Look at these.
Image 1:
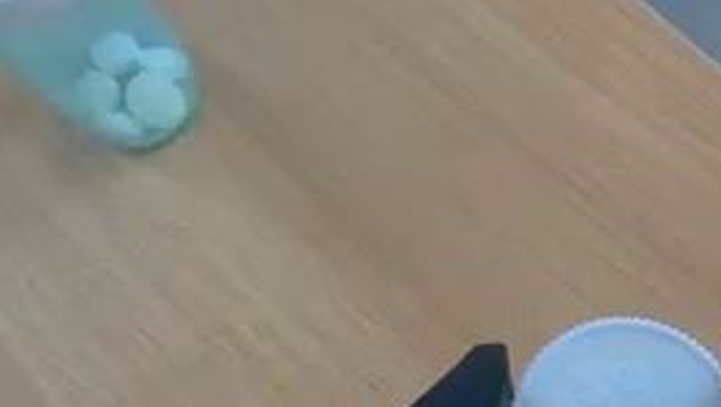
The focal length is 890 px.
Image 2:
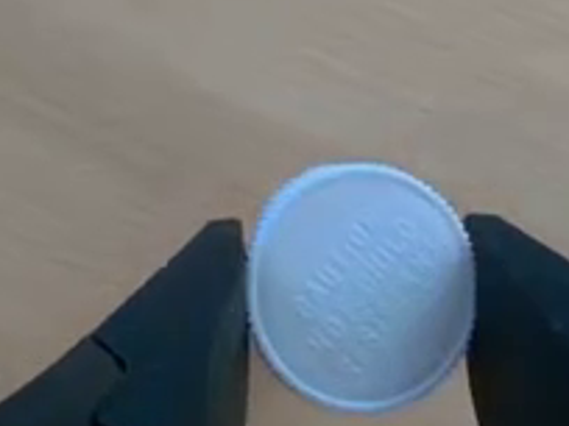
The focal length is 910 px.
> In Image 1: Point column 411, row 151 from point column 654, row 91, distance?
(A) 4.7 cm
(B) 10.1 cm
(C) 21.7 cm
A
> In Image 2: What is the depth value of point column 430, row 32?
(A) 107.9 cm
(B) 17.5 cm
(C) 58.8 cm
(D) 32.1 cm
B
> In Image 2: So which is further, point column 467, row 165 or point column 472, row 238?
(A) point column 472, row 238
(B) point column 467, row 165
B
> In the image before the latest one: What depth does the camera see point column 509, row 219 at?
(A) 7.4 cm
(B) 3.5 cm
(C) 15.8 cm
C
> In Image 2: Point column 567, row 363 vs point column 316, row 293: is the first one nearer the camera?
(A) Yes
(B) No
A
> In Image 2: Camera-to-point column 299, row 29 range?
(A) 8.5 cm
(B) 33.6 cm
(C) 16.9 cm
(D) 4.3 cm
C
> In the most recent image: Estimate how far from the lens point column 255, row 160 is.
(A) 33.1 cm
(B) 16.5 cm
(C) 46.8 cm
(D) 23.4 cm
B
